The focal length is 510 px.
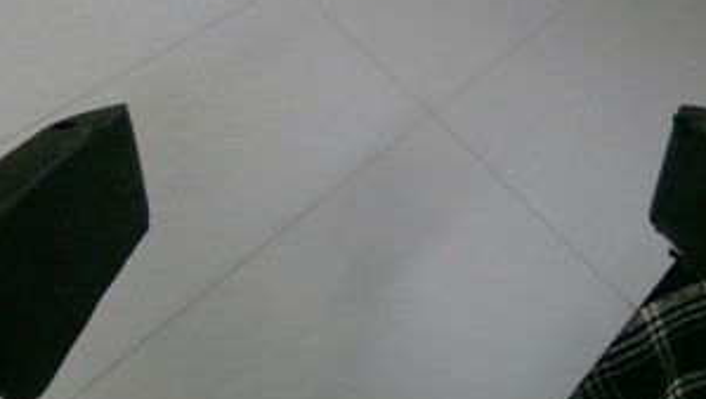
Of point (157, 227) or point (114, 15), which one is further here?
point (114, 15)

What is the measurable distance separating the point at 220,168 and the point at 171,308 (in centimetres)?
5.3

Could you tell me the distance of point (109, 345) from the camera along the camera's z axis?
0.17m

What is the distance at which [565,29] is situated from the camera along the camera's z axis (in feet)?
0.78

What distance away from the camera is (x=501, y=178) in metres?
0.20

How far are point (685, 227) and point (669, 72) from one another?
19.5 cm

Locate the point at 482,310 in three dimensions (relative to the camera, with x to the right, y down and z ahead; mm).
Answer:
(46, 39, 183)

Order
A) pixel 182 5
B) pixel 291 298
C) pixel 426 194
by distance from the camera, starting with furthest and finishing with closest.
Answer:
pixel 182 5, pixel 426 194, pixel 291 298

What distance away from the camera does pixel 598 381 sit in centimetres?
18.7

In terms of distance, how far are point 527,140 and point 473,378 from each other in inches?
3.90

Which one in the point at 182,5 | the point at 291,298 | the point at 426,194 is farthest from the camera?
the point at 182,5

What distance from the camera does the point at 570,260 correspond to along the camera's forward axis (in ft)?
0.64

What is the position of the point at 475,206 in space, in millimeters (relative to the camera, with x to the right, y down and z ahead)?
(48, 3, 199)

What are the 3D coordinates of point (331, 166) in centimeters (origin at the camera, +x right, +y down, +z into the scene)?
(-0.8, -1.3, 19.9)

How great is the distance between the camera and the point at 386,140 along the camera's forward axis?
20.6cm

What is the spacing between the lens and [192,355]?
0.17 metres

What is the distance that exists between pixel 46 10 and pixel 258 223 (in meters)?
0.13

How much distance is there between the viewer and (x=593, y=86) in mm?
228

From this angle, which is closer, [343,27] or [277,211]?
[277,211]

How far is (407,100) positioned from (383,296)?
3.27 inches

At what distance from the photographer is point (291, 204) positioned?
0.629 ft

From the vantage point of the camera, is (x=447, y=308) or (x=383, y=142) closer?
(x=447, y=308)

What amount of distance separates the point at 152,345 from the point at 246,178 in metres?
0.07
